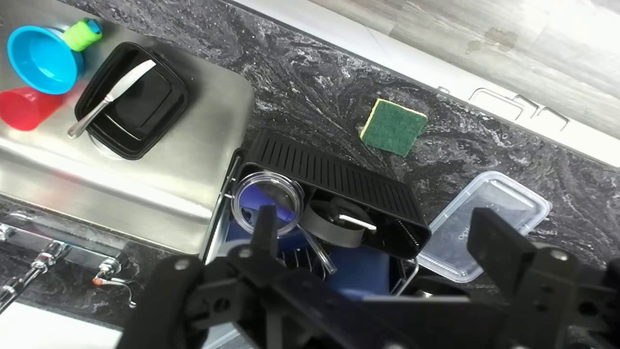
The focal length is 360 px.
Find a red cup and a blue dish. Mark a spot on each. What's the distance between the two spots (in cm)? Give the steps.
Red cup: at (28, 107), depth: about 66.0 cm
Blue dish: at (45, 59), depth: about 66.3 cm
Offset across the image: about 9.5 cm
Depth offset = 66.3 - 66.0 = 0.3 cm
Distance = sqrt(offset across the image^2 + depth offset^2) = sqrt(9.5^2 + 0.3^2) = 9.5 cm
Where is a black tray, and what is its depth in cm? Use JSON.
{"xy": [152, 94], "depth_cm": 70.0}
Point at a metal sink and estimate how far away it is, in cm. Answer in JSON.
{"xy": [208, 126], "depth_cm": 72.6}
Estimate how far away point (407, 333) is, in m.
0.080
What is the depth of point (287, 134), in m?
0.575
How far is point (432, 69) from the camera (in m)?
0.527
